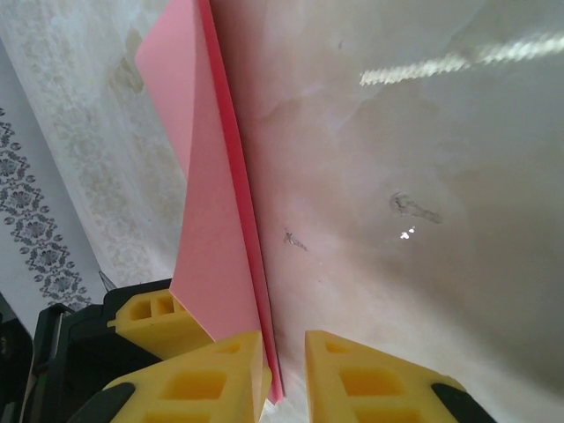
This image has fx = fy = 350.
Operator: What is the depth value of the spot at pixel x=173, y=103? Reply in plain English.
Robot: Looking through the camera, the spot at pixel x=173, y=103 is about 0.16 metres away.
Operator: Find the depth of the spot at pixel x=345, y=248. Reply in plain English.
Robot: The spot at pixel x=345, y=248 sits 0.11 metres from the camera.
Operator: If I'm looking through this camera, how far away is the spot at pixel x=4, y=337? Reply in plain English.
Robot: The camera is separated from the spot at pixel x=4, y=337 by 0.12 metres.
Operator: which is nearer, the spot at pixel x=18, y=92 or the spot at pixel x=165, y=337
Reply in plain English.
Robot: Between the spot at pixel x=18, y=92 and the spot at pixel x=165, y=337, the one closer to the camera is the spot at pixel x=165, y=337.
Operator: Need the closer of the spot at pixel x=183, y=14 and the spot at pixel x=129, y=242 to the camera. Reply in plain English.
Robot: Between the spot at pixel x=183, y=14 and the spot at pixel x=129, y=242, the one more in the foreground is the spot at pixel x=183, y=14.
